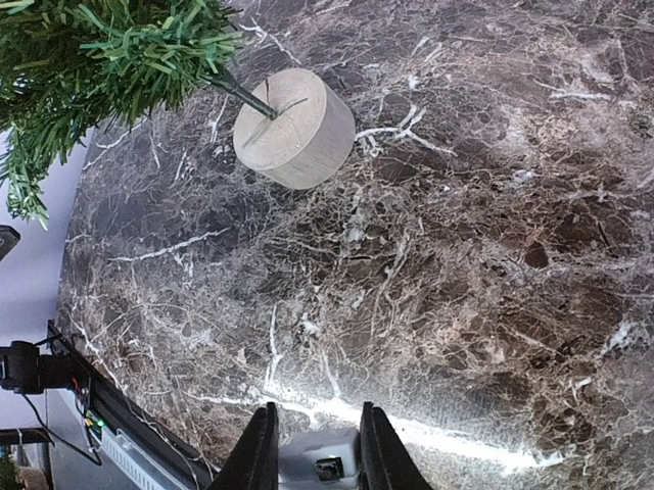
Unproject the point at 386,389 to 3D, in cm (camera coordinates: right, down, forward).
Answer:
(4.9, 10.2, 23.0)

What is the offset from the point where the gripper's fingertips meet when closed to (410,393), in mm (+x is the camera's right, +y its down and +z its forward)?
(63, 50, 128)

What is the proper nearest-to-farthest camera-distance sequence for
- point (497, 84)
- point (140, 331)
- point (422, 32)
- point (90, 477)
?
1. point (497, 84)
2. point (422, 32)
3. point (140, 331)
4. point (90, 477)

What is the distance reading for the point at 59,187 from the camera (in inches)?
25.24

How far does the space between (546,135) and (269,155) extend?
20.5 centimetres

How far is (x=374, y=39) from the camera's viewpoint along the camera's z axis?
0.29 meters

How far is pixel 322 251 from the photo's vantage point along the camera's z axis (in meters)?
0.28

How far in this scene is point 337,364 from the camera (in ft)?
0.83

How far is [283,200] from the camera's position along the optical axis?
0.31 metres

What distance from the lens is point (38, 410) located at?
1.942 feet

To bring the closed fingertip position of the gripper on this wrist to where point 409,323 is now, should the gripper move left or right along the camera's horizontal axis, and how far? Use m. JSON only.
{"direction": "right", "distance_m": 0.063}

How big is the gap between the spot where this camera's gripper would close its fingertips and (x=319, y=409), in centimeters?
17.8

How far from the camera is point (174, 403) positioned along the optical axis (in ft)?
1.13

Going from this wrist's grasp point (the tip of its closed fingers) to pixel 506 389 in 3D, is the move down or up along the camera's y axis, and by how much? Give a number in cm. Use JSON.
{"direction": "down", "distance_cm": 4.0}

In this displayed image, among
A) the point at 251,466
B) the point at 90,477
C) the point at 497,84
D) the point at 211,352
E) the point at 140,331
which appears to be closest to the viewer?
the point at 251,466

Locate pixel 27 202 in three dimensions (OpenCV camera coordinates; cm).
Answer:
(-14.6, -2.2, 13.3)

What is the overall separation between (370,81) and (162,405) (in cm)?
41.1

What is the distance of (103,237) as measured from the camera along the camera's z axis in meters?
0.51

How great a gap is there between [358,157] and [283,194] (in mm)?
76

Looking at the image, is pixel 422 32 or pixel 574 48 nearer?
pixel 574 48

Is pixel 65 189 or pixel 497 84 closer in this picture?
pixel 497 84

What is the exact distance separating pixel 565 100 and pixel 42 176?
1.085ft

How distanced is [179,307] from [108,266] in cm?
20.8

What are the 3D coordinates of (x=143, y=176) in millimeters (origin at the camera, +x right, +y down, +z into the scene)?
(-254, -102, 462)

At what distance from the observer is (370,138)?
0.27 m

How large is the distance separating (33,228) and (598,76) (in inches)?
36.63

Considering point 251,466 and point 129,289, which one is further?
point 129,289
